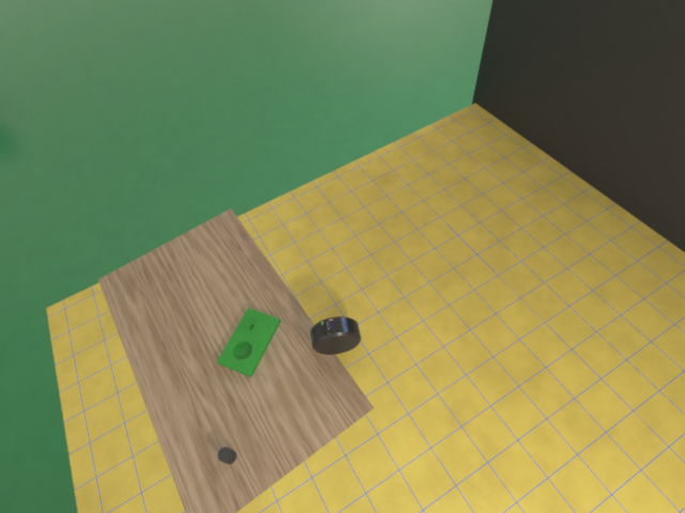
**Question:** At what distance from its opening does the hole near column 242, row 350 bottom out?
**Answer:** 0.3 inches

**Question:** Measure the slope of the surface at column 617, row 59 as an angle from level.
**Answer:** 90 deg

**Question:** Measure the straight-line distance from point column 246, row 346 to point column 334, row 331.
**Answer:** 7.5 inches

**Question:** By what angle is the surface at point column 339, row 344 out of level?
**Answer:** 90 deg

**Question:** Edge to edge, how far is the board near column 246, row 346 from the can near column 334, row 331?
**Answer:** 3.2 inches

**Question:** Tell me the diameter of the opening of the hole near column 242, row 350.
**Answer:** 1.4 inches

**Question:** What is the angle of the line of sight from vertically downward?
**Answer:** 35 deg

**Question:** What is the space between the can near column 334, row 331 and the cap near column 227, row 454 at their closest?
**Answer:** 7.8 inches

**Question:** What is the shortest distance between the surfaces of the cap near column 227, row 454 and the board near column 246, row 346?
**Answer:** 4.6 inches

